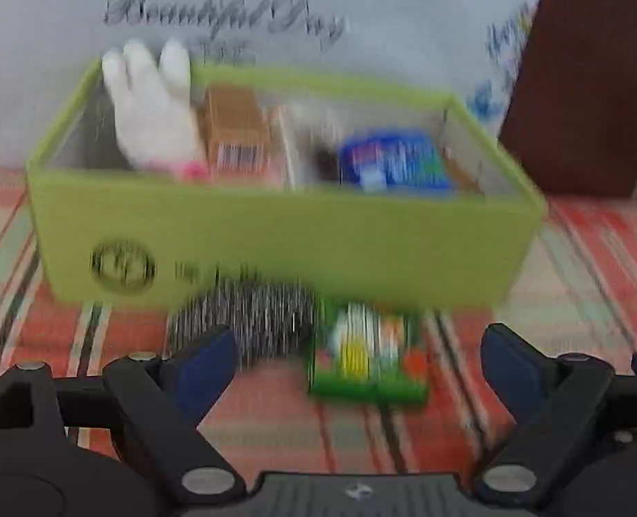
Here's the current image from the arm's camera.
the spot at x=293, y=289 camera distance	0.249 m
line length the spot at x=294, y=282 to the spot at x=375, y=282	0.044 m
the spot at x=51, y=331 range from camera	0.239 m
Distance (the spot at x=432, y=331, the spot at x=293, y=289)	0.092 m
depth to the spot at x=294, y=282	0.256 m
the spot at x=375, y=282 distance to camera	0.269 m
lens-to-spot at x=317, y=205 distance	0.230 m
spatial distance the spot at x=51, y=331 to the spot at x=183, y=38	0.205 m
